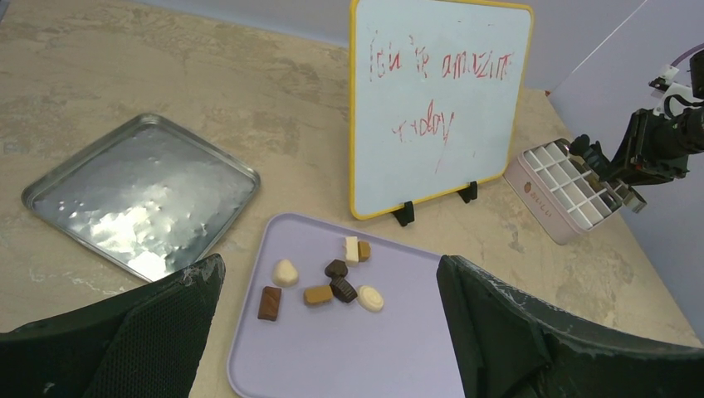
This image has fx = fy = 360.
Suppose a robot drags the pale pink gridded box located at [570, 201] a little to the right. Relative to the image, is that away from the centre or toward the centre? Answer: away from the centre
Using clock directions with 12 straight ahead, is the tray located at [145, 196] nearer 9 o'clock or 3 o'clock for someone in front of the camera facing it? Answer: 3 o'clock
Want the pale pink gridded box located at [570, 201] farther from the image centre? Push it from which side, left or right? Answer: left
